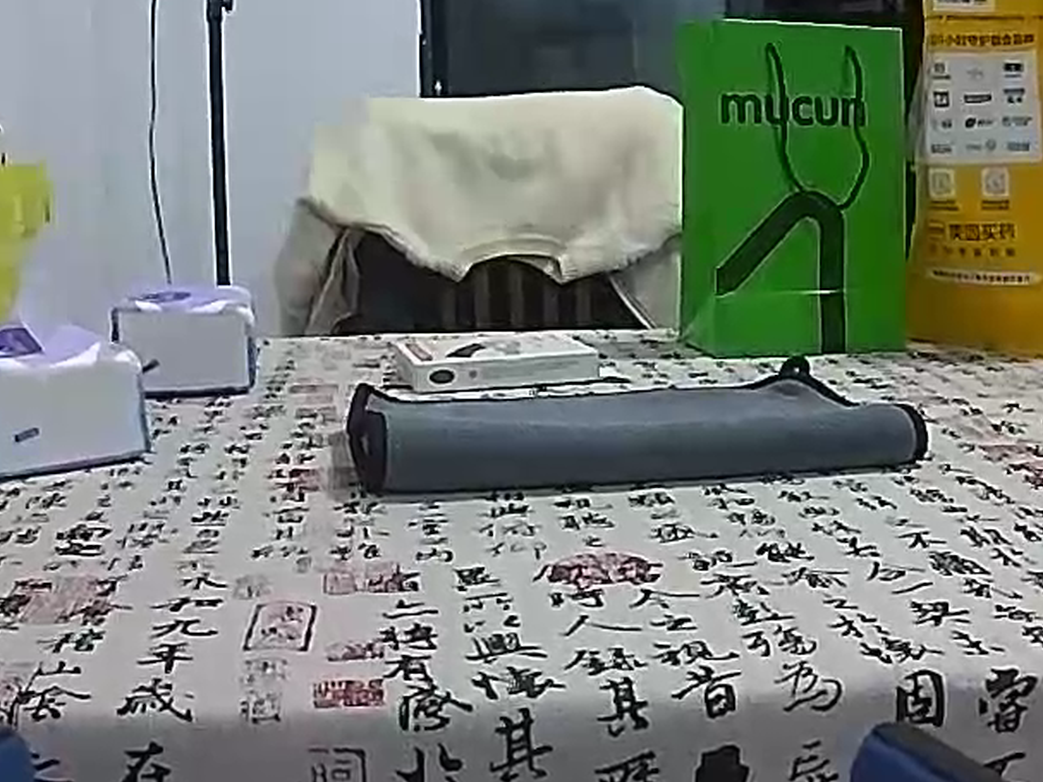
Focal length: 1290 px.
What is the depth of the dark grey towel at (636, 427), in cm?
67.4
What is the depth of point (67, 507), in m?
0.603
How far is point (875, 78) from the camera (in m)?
0.972
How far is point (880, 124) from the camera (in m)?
0.978
